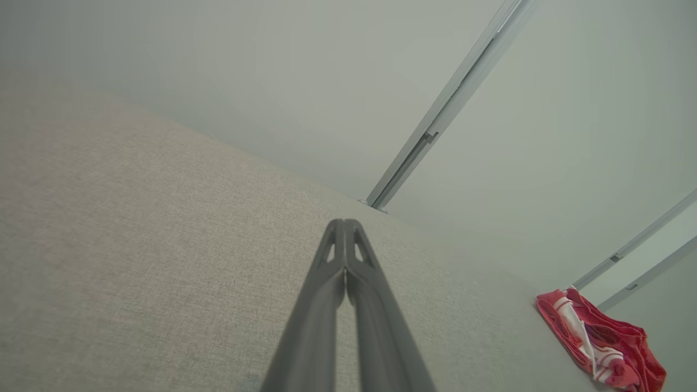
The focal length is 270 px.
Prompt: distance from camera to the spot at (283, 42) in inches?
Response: 21.3 inches.

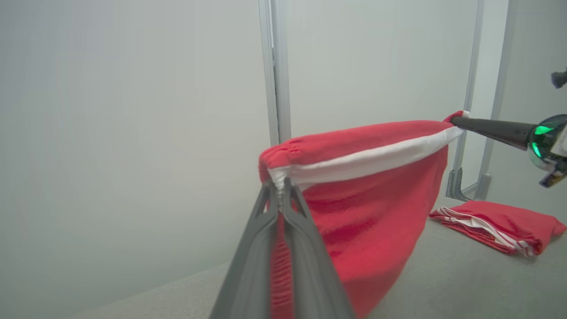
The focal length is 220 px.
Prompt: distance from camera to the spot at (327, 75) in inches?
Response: 27.2 inches.

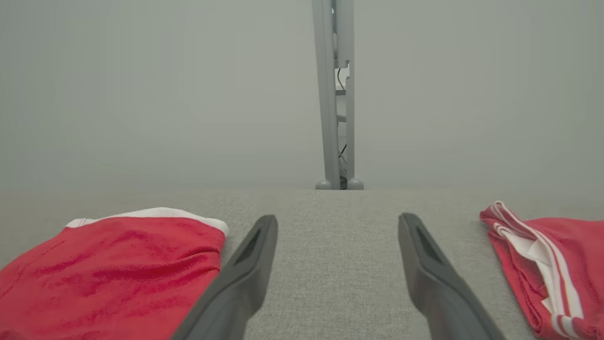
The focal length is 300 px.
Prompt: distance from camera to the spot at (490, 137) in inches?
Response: 23.3 inches.

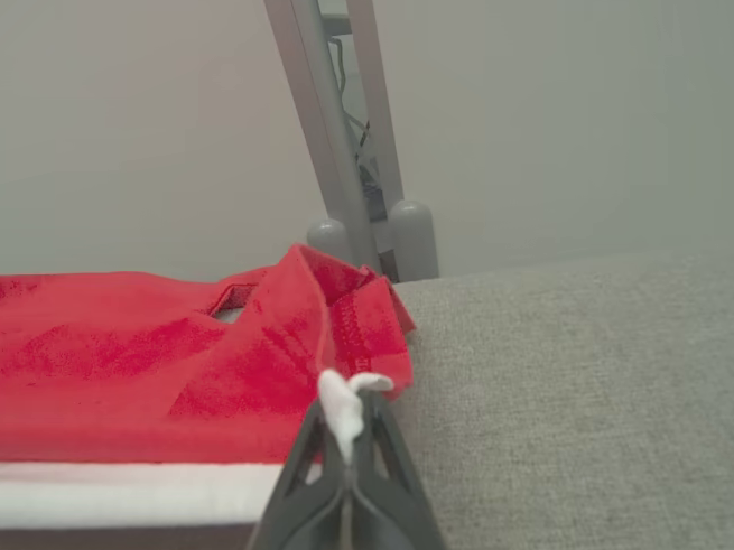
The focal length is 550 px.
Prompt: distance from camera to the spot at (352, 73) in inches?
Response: 17.1 inches.

